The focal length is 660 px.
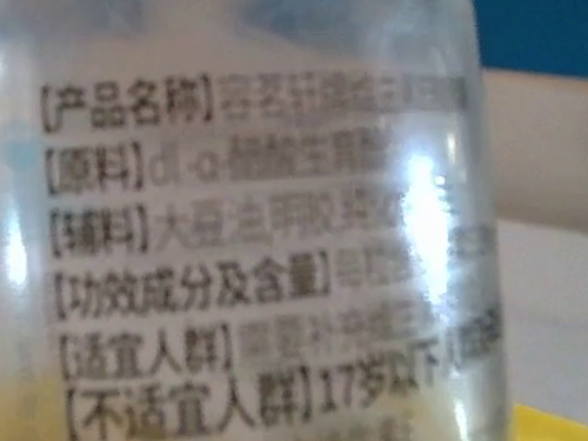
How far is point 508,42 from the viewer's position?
625 mm

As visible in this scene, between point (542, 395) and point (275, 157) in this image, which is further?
point (542, 395)

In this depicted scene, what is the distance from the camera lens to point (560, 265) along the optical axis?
56.8 cm

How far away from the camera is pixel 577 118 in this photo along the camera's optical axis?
637 millimetres

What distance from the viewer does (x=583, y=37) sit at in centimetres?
60.6

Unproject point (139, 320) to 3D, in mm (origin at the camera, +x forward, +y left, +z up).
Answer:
(50, 12, -8)

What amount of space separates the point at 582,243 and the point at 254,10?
60.5 cm

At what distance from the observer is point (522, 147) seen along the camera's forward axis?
66.1cm

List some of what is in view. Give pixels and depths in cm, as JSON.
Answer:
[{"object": "bottle", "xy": [175, 185], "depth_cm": 5.1}]

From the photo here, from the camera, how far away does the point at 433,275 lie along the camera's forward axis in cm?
6.0

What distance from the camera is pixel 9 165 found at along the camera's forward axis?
0.05m

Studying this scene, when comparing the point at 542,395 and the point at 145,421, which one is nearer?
the point at 145,421

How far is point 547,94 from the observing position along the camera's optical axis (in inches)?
25.00

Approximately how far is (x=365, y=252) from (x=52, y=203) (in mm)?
26

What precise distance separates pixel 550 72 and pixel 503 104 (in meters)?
0.05

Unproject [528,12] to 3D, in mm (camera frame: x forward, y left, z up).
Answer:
(609, -211, 189)

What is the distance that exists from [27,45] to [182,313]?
25 millimetres
